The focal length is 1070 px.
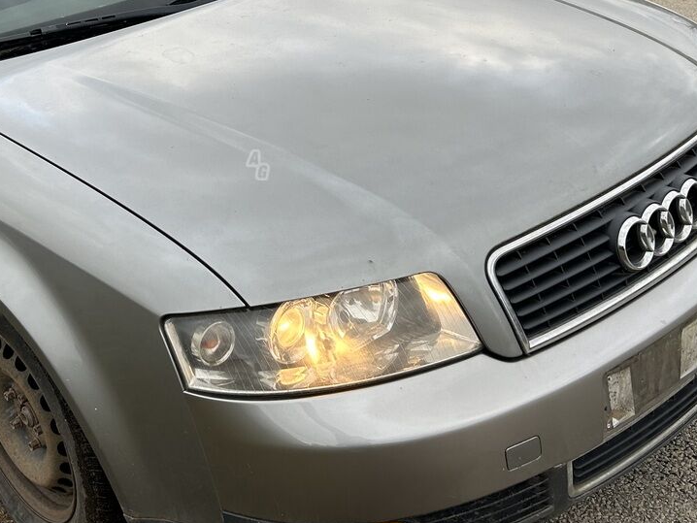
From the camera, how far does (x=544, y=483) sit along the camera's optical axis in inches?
82.6

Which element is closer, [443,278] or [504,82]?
[443,278]

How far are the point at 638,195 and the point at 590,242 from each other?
0.18m

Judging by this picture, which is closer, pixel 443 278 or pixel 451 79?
pixel 443 278

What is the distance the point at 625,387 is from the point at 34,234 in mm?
1195

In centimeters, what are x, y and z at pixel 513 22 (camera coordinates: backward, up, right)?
(-278, 62, 43)

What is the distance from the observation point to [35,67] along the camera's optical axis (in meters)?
2.56

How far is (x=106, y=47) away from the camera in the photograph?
2653 millimetres

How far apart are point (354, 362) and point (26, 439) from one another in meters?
1.03

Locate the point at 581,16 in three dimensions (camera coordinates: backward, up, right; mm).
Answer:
(-2867, 654, 621)

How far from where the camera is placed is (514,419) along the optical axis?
1.96 metres

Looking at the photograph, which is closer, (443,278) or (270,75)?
(443,278)

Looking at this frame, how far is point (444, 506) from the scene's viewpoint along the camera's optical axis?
6.53 feet

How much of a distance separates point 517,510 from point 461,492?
0.18 m

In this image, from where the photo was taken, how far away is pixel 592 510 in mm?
2628

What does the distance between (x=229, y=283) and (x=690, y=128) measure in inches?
45.0

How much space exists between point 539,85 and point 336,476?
1.03m

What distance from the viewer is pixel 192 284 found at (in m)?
1.92

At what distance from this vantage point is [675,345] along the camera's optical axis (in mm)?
2199

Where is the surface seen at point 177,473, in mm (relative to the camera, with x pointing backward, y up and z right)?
(-2072, -405, -330)

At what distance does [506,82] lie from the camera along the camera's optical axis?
95.8 inches
